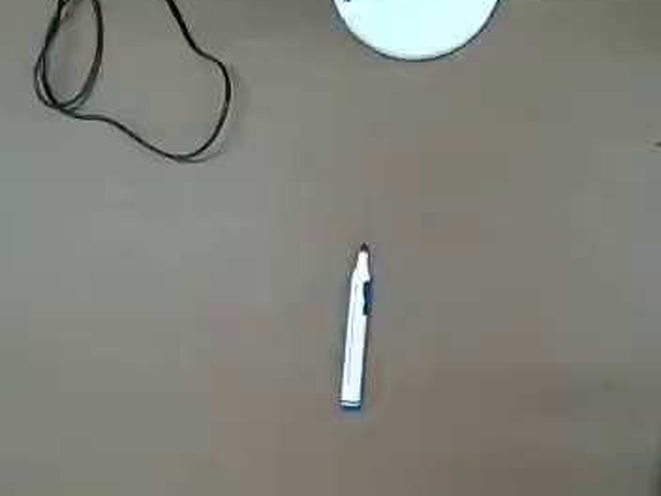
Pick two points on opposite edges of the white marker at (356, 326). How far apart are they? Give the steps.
True size ≈ 13.6 cm
Edge pixels: (350, 409), (363, 244)
Size in the image = sqrt((363 - 350)^2 + (409 - 244)^2) = 166 px
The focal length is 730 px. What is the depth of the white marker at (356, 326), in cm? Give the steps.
Depth = focal length * true size / size in the image = 730 * 13.6 / 166 = 59.8 cm
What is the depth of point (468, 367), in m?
0.61
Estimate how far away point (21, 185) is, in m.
0.61
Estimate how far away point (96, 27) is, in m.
0.60
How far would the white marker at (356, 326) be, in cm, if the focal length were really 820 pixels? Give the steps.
Depth = focal length * true size / size in the image = 820 * 13.6 / 166 = 67.2 cm
